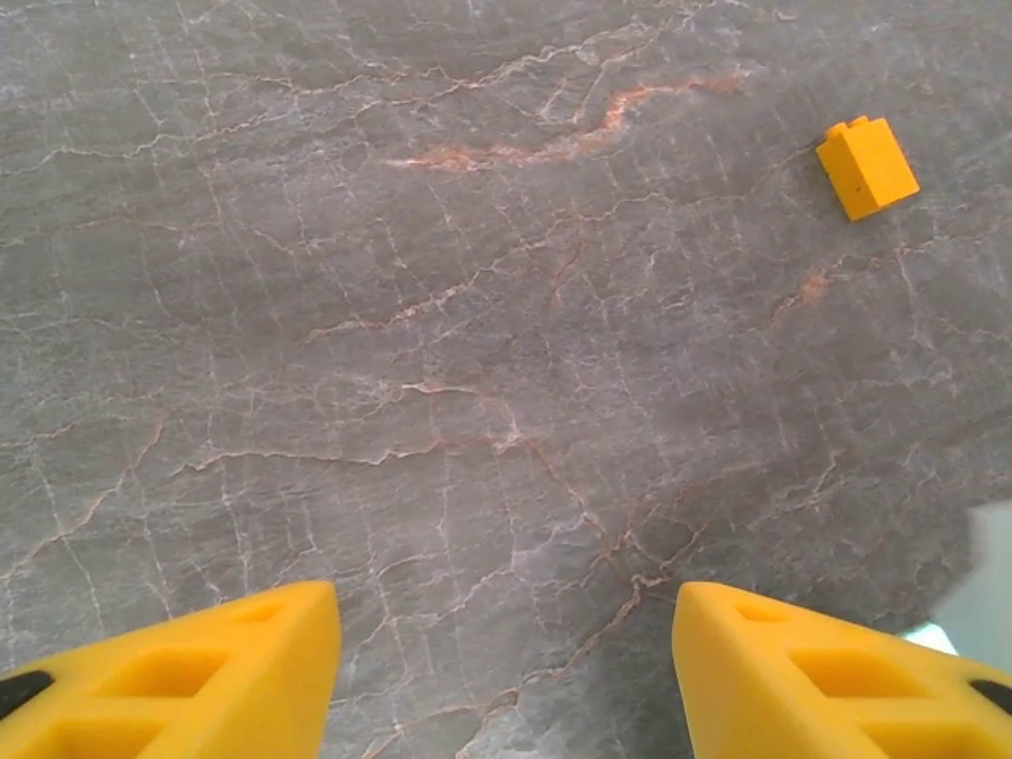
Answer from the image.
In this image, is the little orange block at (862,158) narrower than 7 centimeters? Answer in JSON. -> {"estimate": true}
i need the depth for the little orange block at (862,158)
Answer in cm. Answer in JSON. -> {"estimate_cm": 27.6}
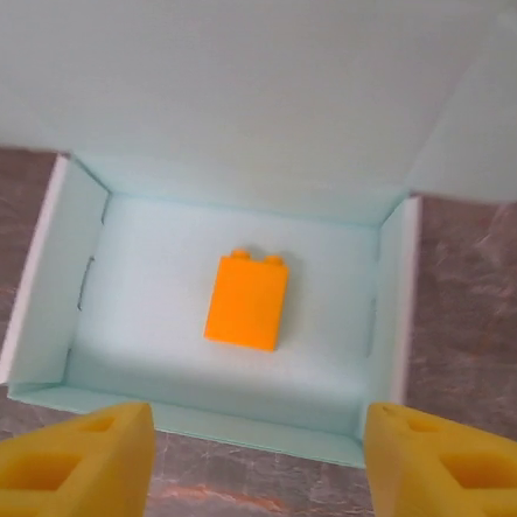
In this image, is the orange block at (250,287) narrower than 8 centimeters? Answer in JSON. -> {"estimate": true}
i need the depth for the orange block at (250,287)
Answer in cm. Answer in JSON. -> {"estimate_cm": 20.5}
